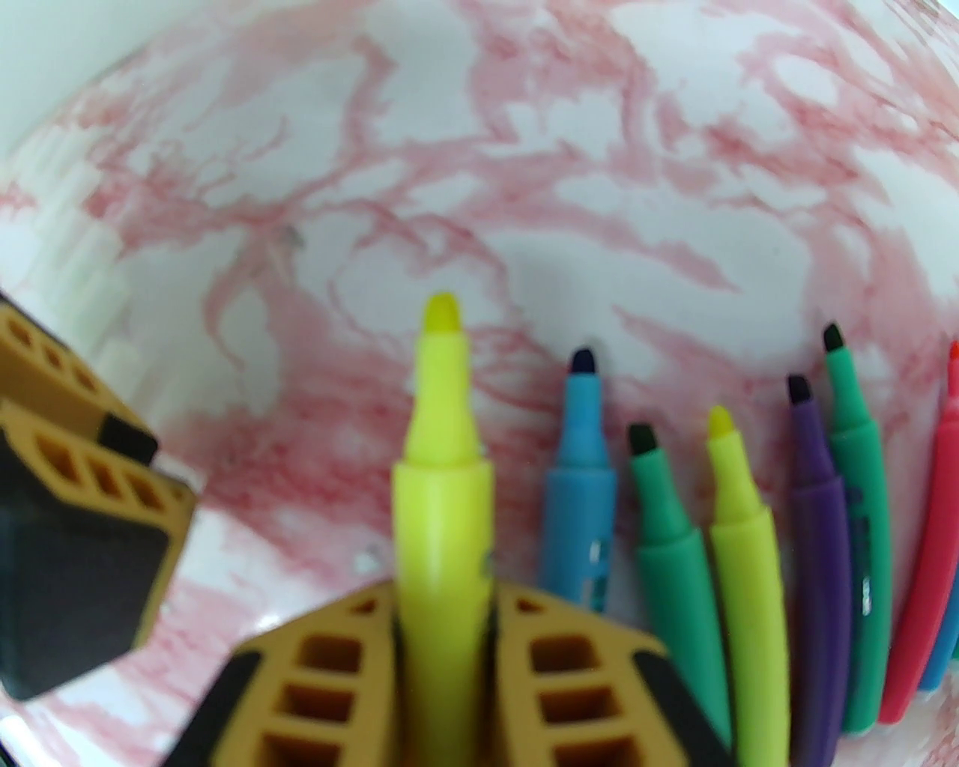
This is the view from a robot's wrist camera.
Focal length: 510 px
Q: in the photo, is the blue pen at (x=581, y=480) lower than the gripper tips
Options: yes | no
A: no
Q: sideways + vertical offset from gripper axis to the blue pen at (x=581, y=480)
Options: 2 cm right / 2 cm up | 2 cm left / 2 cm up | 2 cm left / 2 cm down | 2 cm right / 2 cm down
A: 2 cm right / 2 cm up
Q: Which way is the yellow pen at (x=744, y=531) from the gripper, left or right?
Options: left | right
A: right
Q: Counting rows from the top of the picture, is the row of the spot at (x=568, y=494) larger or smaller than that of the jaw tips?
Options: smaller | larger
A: smaller
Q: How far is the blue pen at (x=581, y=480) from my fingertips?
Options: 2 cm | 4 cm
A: 4 cm
